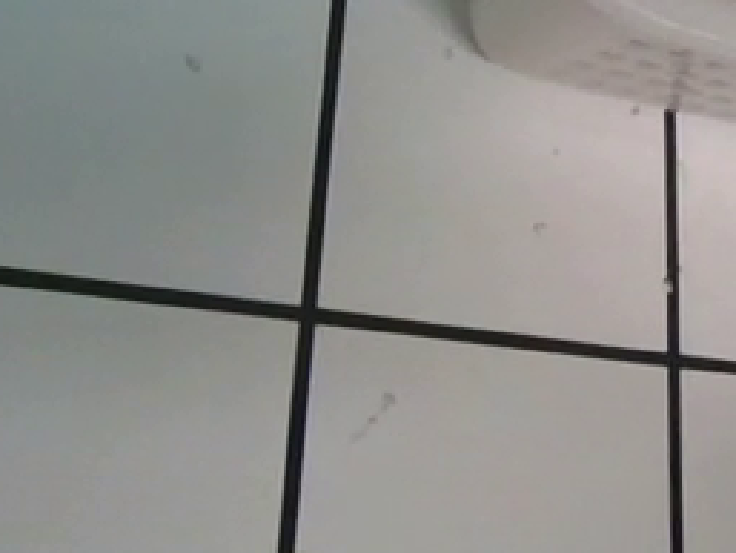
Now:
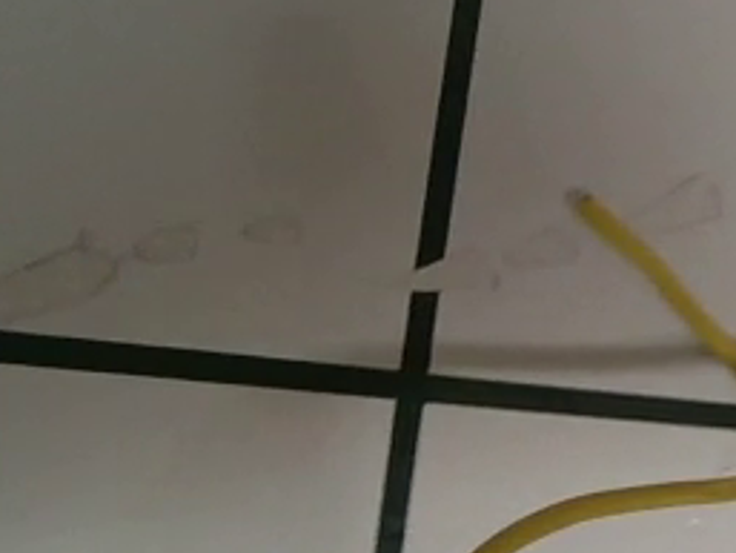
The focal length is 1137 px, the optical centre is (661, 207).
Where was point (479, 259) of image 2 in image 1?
out of view
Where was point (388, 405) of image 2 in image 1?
out of view
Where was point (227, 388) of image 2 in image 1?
out of view
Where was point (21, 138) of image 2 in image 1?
out of view
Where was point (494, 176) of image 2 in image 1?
out of view
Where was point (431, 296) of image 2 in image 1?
out of view
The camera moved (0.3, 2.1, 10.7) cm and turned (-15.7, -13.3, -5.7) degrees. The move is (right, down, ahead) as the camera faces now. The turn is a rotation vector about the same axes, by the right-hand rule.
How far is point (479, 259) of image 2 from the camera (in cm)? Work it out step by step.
In image 1: out of view, so can't triangulate
Estimated depth ~ 15.7 cm
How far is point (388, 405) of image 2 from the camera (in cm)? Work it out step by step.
In image 1: out of view, so can't triangulate
Estimated depth ~ 15.2 cm
